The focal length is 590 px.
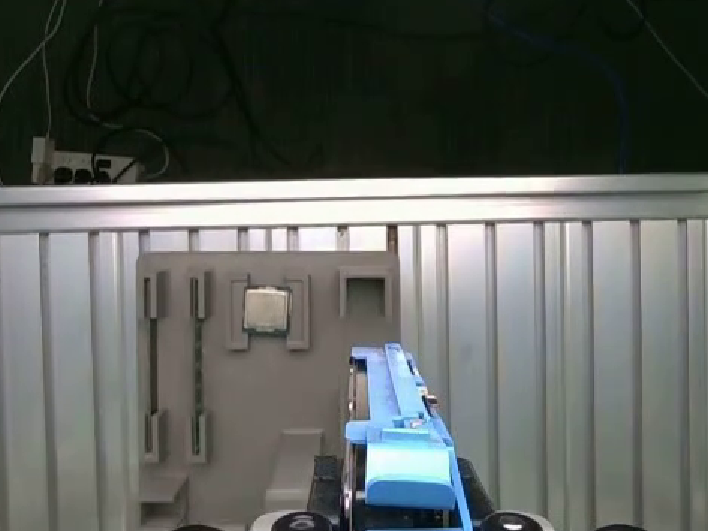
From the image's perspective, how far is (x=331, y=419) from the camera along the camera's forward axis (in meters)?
0.476

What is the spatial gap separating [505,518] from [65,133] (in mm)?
1401

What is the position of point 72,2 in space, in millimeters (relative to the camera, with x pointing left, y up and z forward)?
(620, 581, 1289)

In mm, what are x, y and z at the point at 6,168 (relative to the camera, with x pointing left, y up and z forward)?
(769, 216, 1306)

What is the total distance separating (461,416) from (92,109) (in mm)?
1148

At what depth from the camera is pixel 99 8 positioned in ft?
4.222

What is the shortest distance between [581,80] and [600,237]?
0.950m

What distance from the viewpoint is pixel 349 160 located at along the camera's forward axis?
129.3cm

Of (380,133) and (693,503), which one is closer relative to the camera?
(693,503)

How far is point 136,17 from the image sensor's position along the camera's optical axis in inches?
50.58

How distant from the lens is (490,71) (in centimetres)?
128.8

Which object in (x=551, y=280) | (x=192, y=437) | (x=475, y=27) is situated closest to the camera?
(x=192, y=437)

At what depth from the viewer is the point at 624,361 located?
0.483 meters

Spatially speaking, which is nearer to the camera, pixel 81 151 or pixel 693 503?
pixel 693 503

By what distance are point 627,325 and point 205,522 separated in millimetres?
377

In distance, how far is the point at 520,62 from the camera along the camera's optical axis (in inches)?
50.68

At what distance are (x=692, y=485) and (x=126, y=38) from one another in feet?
4.298

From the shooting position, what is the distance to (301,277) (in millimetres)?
460

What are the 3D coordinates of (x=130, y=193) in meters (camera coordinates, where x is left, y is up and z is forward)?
(0.178, 0.057, 0.472)

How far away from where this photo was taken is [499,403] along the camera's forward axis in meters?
0.483

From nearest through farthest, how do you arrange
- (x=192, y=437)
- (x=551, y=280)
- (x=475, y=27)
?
(x=192, y=437) < (x=551, y=280) < (x=475, y=27)

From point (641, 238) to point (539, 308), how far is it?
0.335 ft

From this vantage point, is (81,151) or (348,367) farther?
(81,151)
